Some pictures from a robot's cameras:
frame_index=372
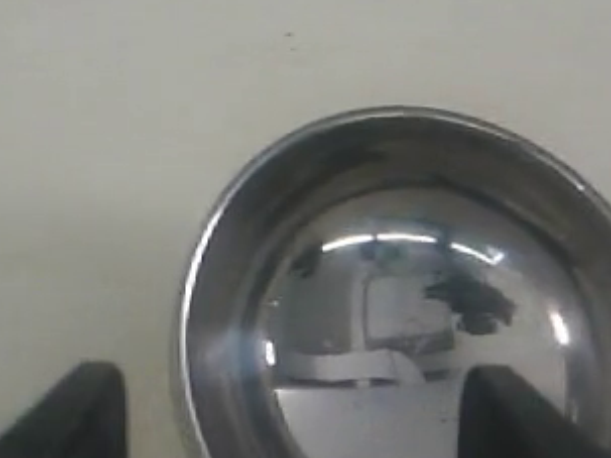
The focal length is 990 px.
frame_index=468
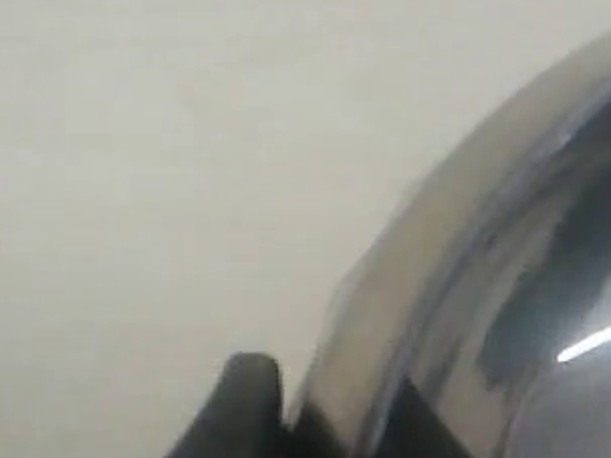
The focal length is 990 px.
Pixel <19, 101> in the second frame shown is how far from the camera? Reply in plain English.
Looks like 19.5 cm.
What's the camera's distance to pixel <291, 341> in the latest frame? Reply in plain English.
That's 20.2 cm.
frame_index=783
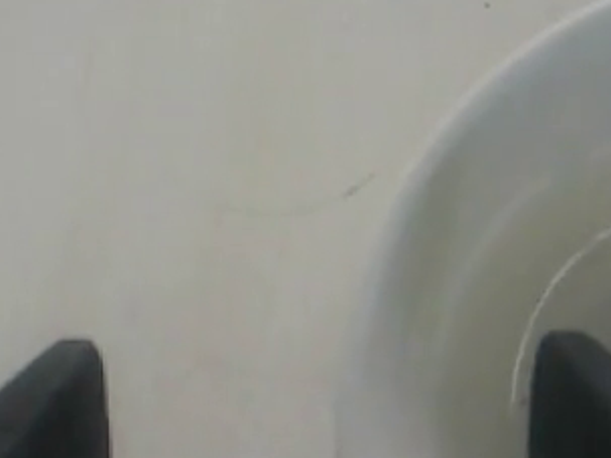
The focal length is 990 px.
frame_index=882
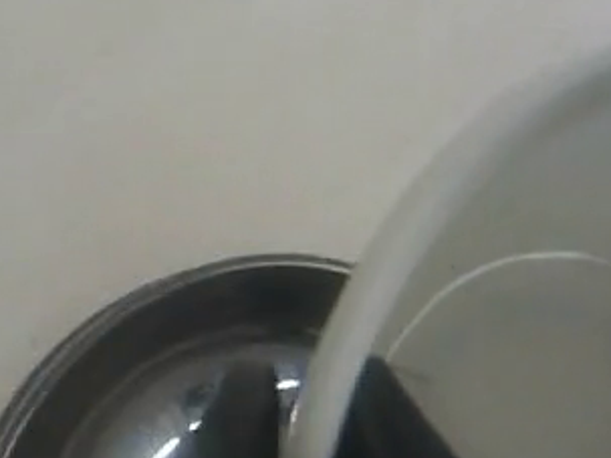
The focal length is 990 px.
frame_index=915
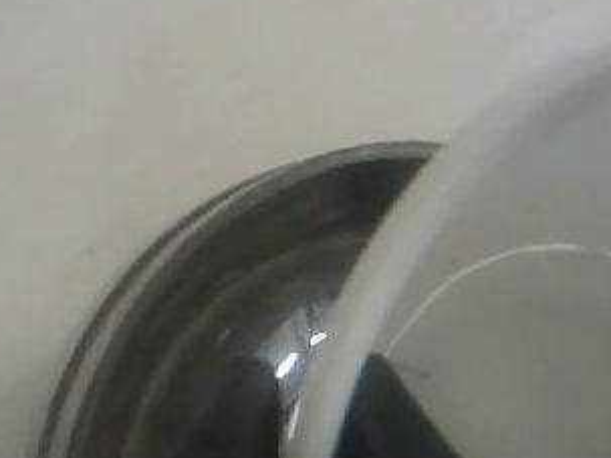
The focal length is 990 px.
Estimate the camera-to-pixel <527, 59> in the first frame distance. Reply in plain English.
Maybe 37.6 cm.
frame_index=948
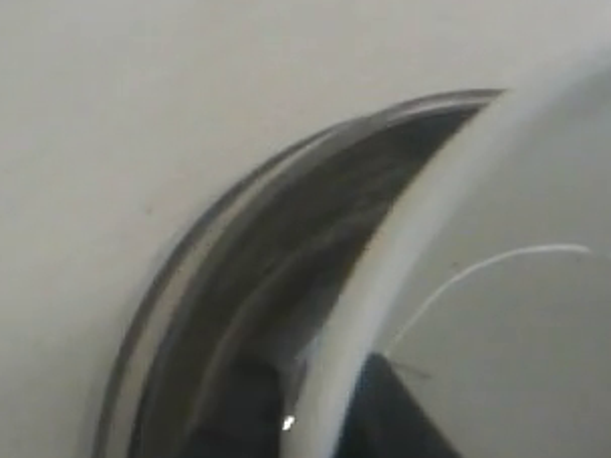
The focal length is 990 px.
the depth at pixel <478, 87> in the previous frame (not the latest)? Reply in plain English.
Close to 29.0 cm.
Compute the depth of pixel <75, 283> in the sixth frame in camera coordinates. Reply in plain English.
I'd say 22.4 cm.
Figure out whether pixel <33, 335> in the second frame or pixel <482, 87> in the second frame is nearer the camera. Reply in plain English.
Pixel <33, 335> in the second frame is nearer the lens.
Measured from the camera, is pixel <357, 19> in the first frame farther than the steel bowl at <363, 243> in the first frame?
Yes.
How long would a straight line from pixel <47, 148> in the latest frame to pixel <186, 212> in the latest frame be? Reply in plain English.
Straight line: 3.5 cm.
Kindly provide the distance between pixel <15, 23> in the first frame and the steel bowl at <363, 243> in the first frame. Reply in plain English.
Somewhere around 14.8 cm.
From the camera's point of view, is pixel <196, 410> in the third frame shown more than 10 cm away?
Yes.
